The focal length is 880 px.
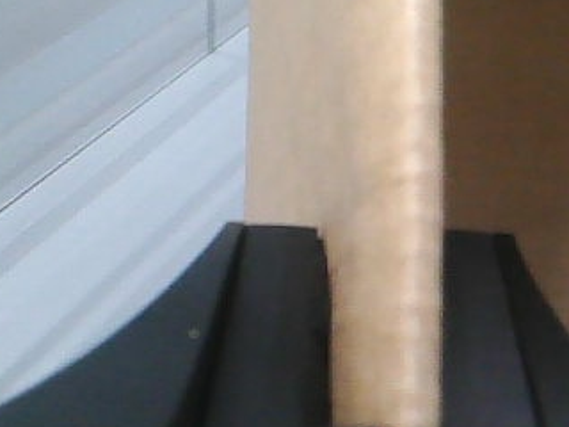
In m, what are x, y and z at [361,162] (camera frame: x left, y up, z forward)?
(-0.009, 0.006, 0.098)

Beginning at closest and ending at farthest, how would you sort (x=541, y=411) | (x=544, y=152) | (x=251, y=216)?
(x=541, y=411)
(x=251, y=216)
(x=544, y=152)

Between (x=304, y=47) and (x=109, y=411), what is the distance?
7.8 centimetres

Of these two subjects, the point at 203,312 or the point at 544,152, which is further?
the point at 544,152

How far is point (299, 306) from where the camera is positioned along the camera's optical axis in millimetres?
97

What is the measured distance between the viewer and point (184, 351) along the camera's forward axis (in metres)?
0.084

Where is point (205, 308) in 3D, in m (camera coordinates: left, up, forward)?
(0.008, -0.009, 0.092)

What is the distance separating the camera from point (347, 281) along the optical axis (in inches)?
3.75

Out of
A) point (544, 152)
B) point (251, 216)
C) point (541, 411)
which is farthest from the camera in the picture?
point (544, 152)

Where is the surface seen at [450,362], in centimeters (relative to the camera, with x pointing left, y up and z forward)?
(-1.6, -1.4, 8.7)

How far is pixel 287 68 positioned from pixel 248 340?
7.8cm

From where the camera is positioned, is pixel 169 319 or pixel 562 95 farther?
pixel 562 95

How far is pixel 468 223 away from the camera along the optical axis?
1.036ft

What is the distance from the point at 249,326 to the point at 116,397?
0.068ft

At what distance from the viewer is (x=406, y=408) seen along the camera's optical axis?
8.1 cm

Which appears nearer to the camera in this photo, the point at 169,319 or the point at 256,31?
the point at 169,319

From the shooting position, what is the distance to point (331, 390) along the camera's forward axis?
8.9 centimetres

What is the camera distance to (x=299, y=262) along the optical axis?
0.105 metres

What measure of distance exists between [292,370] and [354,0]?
0.046 meters

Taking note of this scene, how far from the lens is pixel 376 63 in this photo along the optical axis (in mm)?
99

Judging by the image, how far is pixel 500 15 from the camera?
1.201 feet

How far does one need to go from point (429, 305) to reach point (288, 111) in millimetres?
75
